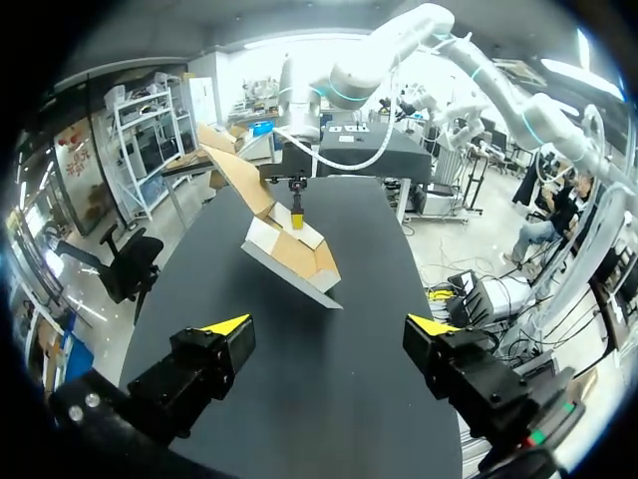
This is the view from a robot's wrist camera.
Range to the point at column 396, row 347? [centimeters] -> 33.1 centimeters or so.
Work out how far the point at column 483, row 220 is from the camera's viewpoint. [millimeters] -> Estimated at 1894 millimeters.
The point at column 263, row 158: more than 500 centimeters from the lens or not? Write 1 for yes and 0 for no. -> 0
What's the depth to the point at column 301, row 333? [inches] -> Roughly 14.2 inches from the viewpoint.
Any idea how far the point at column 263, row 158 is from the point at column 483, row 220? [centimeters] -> Roughly 352.9 centimeters.
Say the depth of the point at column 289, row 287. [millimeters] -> 441 millimeters, roughly.
